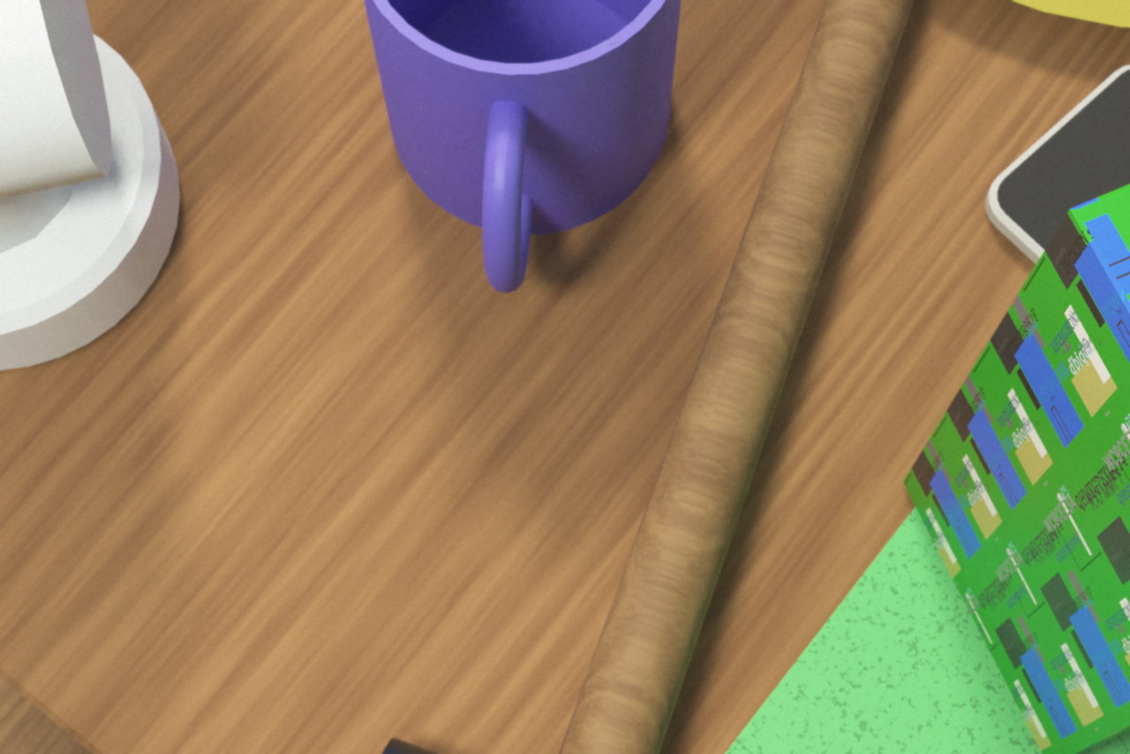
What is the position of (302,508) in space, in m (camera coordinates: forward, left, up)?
(0.532, 0.075, -0.037)

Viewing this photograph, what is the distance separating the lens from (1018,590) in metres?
0.471

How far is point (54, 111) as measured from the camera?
446mm

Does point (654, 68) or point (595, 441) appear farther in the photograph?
point (595, 441)

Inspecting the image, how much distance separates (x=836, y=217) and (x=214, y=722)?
0.741ft

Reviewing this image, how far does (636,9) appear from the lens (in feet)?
1.846

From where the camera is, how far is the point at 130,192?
52.6 cm

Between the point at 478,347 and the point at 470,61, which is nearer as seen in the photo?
the point at 470,61

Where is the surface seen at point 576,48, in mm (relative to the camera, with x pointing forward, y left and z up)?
(574, -4, 101)

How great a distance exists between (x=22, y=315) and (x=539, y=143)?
0.151m

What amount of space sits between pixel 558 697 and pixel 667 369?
10.1cm

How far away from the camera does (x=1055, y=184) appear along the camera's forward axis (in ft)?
1.815

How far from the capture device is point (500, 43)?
575 millimetres

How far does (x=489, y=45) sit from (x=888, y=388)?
0.161 meters

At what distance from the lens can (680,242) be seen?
1.830 ft

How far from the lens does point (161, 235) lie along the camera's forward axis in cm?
54.3

